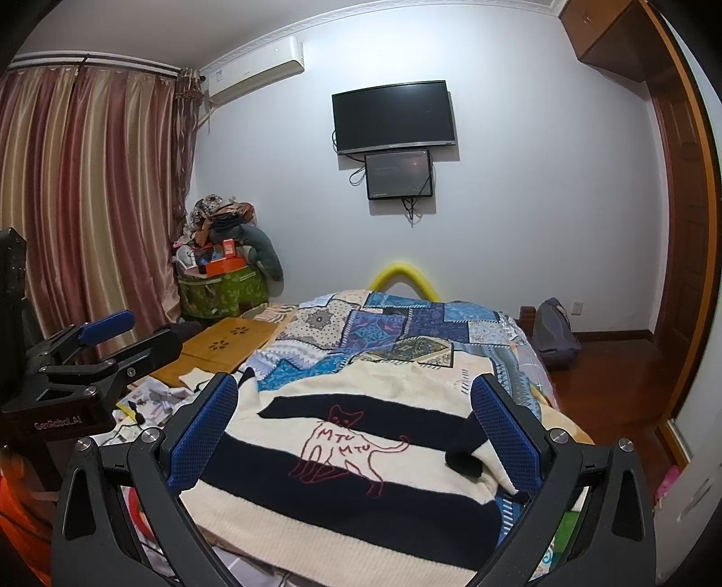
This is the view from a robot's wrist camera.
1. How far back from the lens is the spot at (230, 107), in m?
1.71
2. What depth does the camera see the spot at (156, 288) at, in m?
1.59
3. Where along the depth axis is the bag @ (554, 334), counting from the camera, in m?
1.26
